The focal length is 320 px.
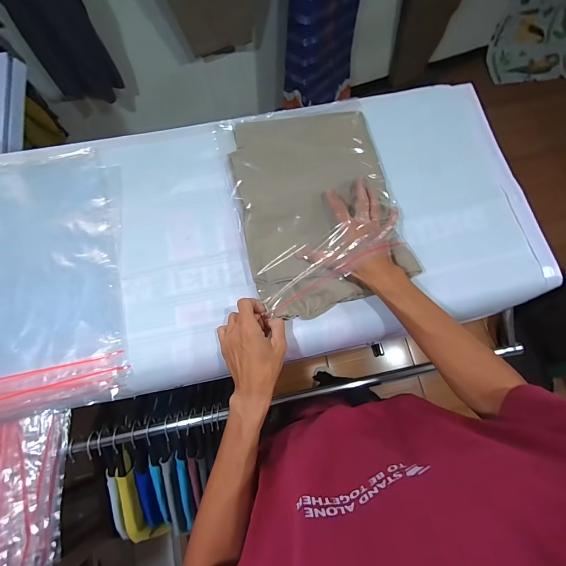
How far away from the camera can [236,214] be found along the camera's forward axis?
1.839 ft

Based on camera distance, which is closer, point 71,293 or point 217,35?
point 71,293

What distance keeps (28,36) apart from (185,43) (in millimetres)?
542

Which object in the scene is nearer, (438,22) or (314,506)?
(314,506)

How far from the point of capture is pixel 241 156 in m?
0.584

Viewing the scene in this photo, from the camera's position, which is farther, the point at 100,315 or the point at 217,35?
the point at 217,35

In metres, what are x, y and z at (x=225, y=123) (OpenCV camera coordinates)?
(-0.107, -0.298, 0.594)

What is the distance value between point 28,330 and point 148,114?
4.393ft

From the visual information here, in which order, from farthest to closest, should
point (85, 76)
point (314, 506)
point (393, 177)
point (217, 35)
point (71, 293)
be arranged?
point (217, 35)
point (85, 76)
point (393, 177)
point (71, 293)
point (314, 506)

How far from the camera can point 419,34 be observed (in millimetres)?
1594

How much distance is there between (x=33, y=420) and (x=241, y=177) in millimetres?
566

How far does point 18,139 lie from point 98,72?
0.560m

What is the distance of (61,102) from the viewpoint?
1.334m

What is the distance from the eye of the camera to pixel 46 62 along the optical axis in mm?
1099

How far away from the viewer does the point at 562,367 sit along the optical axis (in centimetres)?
153.7

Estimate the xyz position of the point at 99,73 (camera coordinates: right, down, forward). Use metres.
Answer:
(-0.659, -0.751, 1.141)

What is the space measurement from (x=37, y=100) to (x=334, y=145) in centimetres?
138.4

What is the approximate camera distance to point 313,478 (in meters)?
0.309

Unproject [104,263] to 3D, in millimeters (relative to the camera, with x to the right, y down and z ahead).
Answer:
(-302, -33, 539)

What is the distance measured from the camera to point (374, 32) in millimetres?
1620

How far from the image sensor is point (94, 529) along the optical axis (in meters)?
0.818

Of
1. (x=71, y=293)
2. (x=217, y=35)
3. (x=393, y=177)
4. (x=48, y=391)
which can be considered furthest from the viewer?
(x=217, y=35)

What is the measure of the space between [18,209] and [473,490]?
0.723 m
